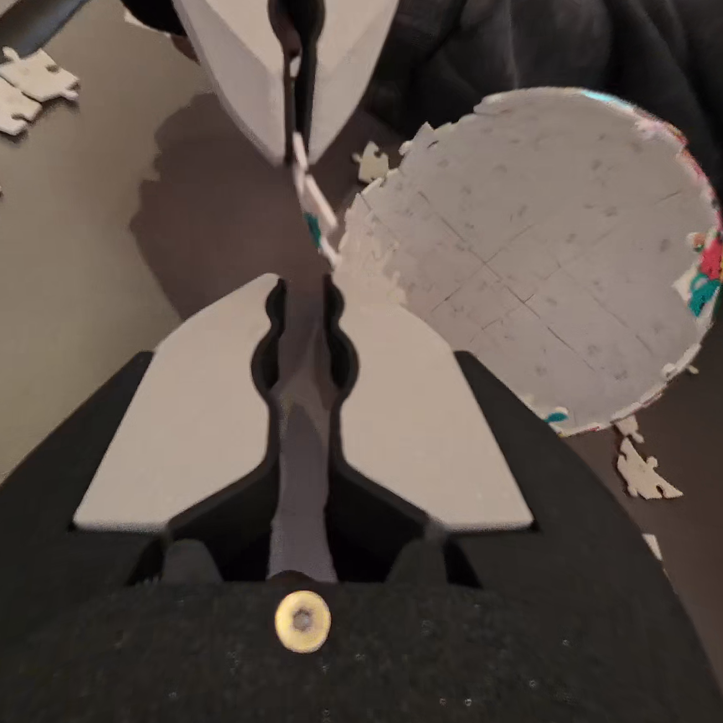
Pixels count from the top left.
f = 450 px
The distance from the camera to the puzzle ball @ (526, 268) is 151 mm.
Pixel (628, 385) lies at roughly 146 mm from the camera.
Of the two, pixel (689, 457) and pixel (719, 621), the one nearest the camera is pixel (719, 621).
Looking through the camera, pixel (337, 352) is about 101 mm away.
